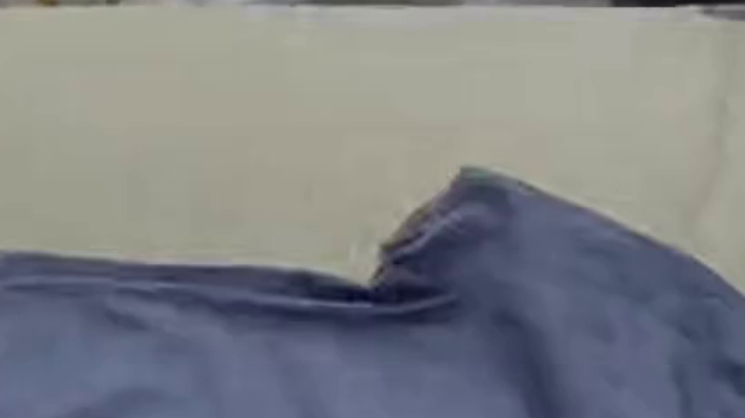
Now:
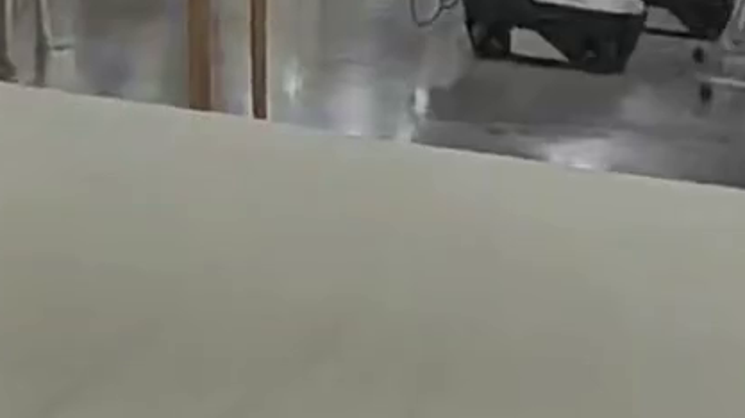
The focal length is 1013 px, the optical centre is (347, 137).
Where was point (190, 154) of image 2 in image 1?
[31, 51]
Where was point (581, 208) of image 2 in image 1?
[418, 46]
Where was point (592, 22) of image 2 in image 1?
out of view
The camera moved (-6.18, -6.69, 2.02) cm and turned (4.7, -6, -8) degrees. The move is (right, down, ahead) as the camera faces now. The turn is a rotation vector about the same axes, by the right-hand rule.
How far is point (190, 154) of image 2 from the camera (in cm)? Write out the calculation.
In image 1: (31, 51)
Lens distortion: too large to triangulate
Estimated depth ~ 105.7 cm
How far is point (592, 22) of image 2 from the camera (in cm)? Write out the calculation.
In image 1: out of view, so can't triangulate
Estimated depth ~ 376.4 cm
